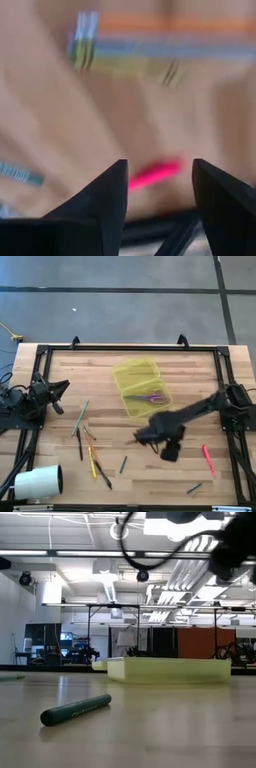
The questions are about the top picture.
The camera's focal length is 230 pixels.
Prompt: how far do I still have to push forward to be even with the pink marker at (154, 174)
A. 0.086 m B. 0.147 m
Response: B. 0.147 m

